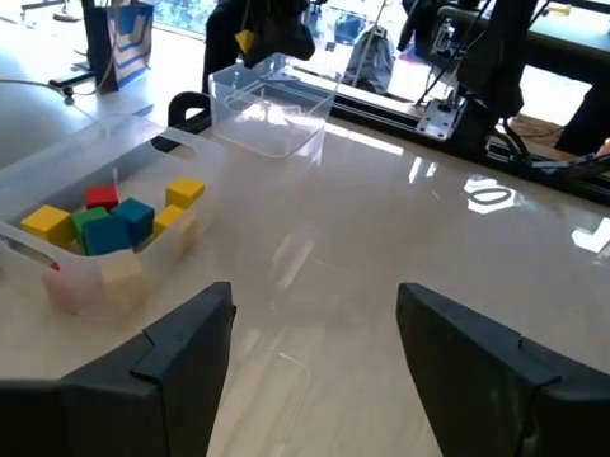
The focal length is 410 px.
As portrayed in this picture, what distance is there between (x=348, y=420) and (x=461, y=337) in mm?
247

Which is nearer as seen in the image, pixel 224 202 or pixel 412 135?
pixel 224 202

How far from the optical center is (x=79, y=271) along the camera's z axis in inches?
10.91

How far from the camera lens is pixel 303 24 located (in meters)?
0.463

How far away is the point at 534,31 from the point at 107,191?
859mm

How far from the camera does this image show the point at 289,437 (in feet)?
0.905

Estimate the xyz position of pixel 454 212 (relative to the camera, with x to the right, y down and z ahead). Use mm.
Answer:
(190, -20, 547)

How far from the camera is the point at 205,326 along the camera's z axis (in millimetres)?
78

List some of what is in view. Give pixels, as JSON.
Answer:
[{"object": "clear tray", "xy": [48, 202]}]

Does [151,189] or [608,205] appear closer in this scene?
[151,189]

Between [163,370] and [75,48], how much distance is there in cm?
395.2

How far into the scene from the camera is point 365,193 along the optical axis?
0.544 m

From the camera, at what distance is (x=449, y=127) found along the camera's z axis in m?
0.707

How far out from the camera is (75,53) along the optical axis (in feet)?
10.240

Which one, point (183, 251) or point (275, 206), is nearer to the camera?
point (183, 251)

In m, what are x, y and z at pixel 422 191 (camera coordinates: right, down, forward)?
(0.157, -0.051, 0.573)

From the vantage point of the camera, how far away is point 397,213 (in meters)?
0.519

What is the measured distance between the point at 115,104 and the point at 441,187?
2.576 m
